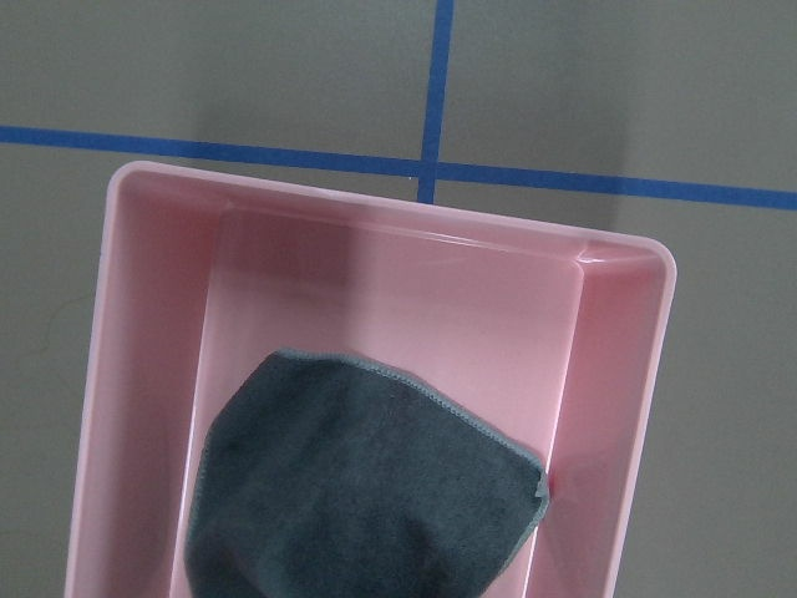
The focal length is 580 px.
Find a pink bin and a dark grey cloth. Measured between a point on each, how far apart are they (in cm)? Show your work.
Pink bin: at (532, 320), depth ≈ 33.8 cm
Dark grey cloth: at (350, 485), depth ≈ 33.8 cm
Gap across the image ≈ 14.4 cm
Depth gap = 33.8 - 33.8 = 0.0 cm
Straight-line distance = √(gap across the image² + depth gap²) = √(14.4² + 0.0²) = 14.4 cm
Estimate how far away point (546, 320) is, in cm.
33.8
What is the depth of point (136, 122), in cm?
34.9
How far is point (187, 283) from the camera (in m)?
0.325
